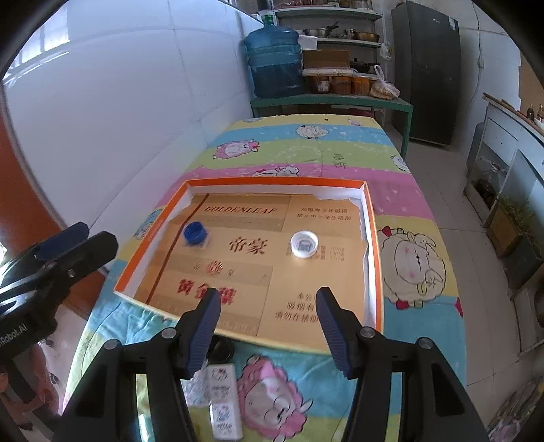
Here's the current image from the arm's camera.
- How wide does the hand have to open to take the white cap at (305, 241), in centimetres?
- A gripper closing on the white cap at (305, 241) needs an opening of about 3.1 centimetres.
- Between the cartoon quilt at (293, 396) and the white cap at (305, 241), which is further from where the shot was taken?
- Of the white cap at (305, 241) and the cartoon quilt at (293, 396), the more remote from the camera is the white cap.
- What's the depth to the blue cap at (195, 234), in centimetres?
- In this image, the depth of the blue cap at (195, 234) is roughly 27.1 centimetres.
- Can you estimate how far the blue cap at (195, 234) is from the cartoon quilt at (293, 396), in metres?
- The cartoon quilt at (293, 396) and the blue cap at (195, 234) sit about 0.228 metres from each other.
